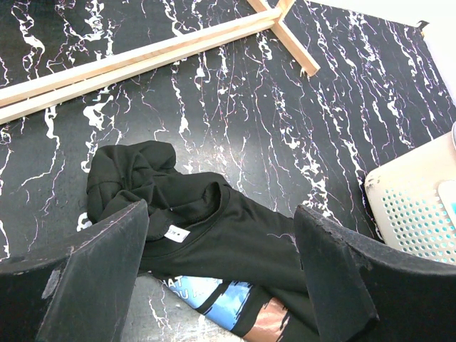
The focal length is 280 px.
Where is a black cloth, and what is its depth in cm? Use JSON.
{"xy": [238, 241], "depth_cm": 32.8}
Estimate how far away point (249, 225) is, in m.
0.346
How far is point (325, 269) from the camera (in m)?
0.101
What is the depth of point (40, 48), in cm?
39.0
